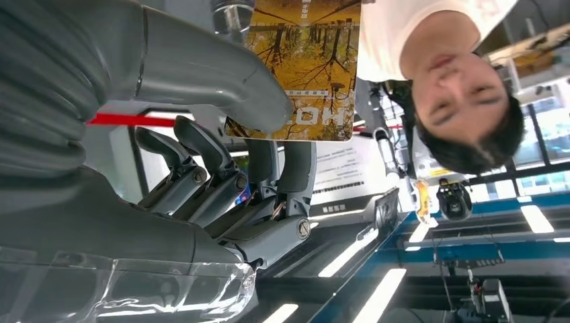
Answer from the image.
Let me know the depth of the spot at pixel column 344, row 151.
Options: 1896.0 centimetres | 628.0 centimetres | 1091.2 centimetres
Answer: 628.0 centimetres
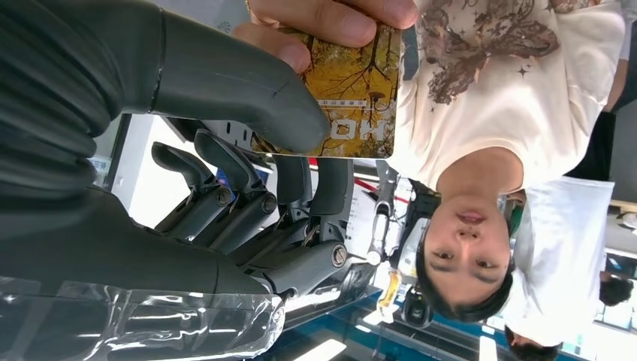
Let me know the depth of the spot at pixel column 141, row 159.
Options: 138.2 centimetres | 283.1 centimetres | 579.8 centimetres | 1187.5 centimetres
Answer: 283.1 centimetres
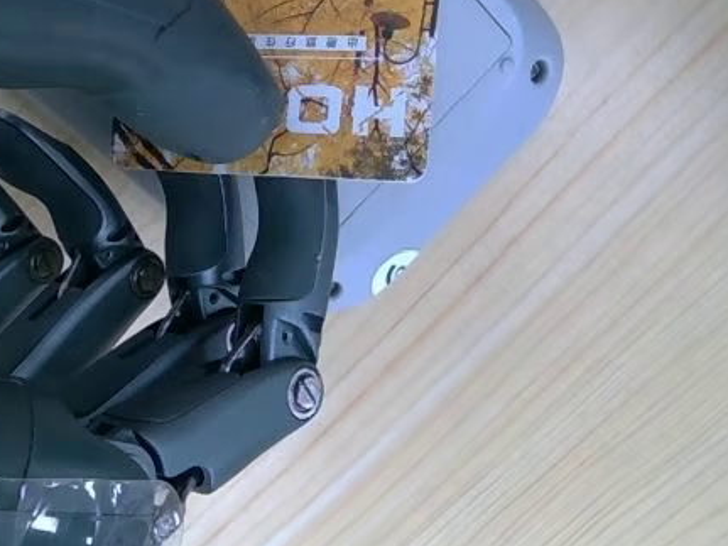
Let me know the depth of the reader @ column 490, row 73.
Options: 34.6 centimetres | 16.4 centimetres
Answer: 16.4 centimetres
